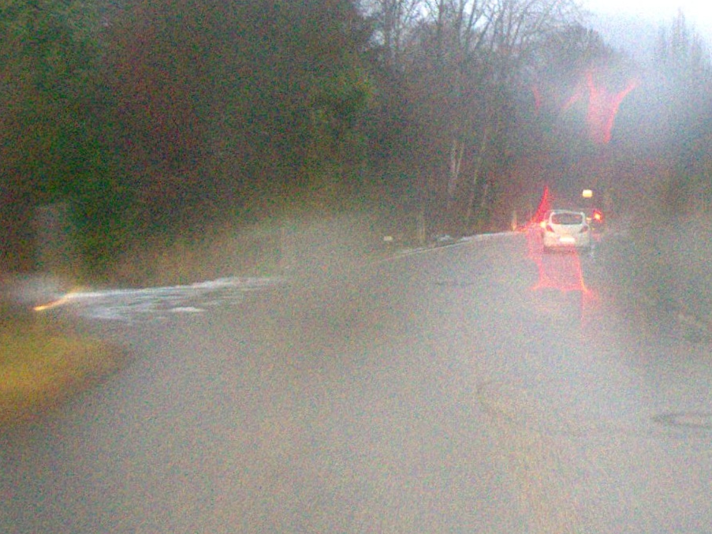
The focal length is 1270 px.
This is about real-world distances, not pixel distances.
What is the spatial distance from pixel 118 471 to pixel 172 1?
77.0 feet

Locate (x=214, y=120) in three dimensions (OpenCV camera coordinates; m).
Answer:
(-2.97, -2.95, 27.09)

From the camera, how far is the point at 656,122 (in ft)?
183

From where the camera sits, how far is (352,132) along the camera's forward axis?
145 ft

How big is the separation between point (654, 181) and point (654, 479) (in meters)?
24.9

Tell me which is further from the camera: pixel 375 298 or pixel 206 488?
pixel 375 298

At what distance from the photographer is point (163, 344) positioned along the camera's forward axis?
47.6 feet

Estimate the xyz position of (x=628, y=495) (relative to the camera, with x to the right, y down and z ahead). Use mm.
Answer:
(1484, 1191, 6908)

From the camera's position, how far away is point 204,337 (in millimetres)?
15310

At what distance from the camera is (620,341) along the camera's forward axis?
592 inches

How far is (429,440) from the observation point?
28.7ft

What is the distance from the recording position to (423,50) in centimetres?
5512

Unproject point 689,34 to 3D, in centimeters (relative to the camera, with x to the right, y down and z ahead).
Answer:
(1496, -995, 5581)

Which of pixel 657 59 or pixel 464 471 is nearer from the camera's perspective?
pixel 464 471

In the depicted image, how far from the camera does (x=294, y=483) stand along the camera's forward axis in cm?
721

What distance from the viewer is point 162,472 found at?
7.46 m

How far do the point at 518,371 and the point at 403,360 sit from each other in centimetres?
137

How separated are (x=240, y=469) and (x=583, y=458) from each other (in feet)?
6.93

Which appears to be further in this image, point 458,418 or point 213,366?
point 213,366

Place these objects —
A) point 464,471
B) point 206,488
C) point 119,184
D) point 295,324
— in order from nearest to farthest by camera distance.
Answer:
point 206,488 < point 464,471 < point 295,324 < point 119,184

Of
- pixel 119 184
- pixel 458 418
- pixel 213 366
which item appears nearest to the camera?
pixel 458 418

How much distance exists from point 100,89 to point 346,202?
65.2 feet

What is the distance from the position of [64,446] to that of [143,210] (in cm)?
1832
